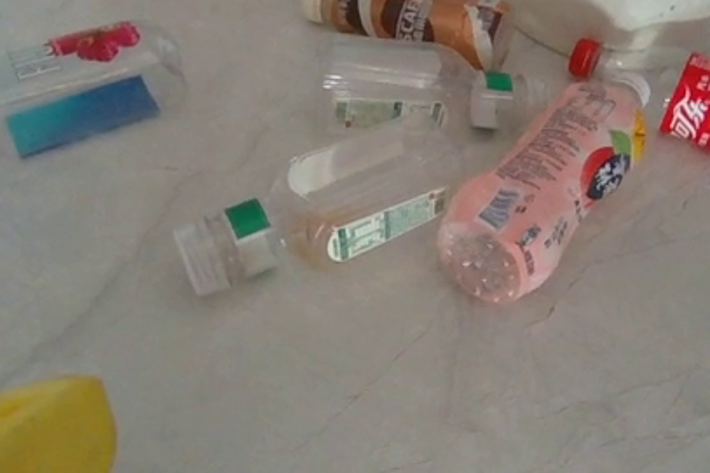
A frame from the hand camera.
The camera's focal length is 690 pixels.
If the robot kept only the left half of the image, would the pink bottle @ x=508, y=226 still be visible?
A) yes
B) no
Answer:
B
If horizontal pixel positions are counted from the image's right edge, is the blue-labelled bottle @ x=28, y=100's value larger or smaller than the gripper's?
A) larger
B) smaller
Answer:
A
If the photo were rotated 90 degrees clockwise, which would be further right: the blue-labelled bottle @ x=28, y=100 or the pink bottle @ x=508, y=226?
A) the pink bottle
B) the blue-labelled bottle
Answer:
B
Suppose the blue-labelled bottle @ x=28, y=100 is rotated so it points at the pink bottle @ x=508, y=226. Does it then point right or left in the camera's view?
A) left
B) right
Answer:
B
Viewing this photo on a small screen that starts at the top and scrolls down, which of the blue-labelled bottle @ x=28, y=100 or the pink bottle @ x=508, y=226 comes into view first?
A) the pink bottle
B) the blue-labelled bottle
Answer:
B
